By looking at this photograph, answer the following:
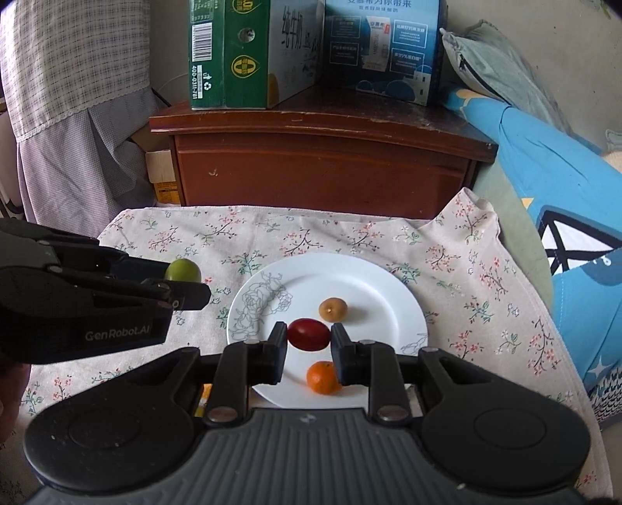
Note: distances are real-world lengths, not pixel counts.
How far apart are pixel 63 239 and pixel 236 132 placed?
0.27 m

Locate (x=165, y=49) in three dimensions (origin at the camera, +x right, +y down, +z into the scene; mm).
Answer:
(-393, -585, 565)

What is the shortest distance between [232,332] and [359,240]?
22.3 cm

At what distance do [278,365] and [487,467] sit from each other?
76 millimetres

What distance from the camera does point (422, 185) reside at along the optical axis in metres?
0.39

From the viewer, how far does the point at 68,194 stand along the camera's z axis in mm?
464

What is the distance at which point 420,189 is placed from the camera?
391 mm

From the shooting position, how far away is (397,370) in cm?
7.7

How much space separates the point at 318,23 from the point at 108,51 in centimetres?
43.1

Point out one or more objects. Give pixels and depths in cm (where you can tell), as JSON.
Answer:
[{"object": "brown wooden cabinet", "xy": [322, 163], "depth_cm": 38.3}, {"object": "green carton", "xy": [233, 51], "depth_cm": 27.5}, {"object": "blue cushion", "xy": [551, 175]}, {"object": "plate", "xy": [388, 287], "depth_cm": 32.9}, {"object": "red fruit", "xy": [308, 333], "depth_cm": 13.6}, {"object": "orange", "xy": [323, 378], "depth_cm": 22.7}]

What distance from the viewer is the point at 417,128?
0.32 meters

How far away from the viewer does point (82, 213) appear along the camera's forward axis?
19.83 inches

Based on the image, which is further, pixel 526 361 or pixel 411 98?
pixel 411 98

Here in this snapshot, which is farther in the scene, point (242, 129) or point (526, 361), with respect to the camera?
point (242, 129)

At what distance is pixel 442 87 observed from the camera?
48.4cm

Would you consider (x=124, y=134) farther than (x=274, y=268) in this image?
Yes

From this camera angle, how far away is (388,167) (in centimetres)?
37.5

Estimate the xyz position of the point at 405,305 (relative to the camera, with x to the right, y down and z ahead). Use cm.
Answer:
(10.9, 4.9, 30.9)
